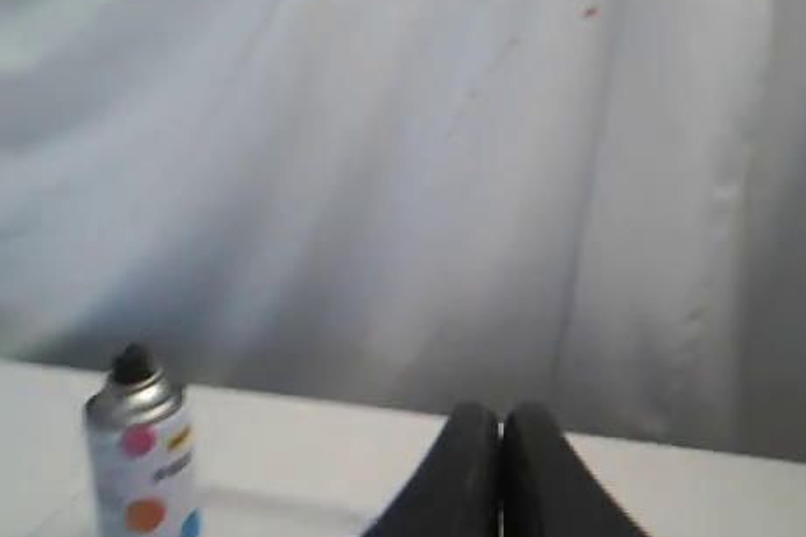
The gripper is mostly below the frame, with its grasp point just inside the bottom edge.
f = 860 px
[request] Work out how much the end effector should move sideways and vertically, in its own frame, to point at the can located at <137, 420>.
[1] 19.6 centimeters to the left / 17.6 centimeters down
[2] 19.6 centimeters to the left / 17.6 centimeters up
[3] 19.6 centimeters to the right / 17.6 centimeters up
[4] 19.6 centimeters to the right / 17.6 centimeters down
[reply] [1] 19.6 centimeters to the left / 17.6 centimeters down
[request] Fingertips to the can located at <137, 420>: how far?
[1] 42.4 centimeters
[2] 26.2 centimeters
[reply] [1] 42.4 centimeters
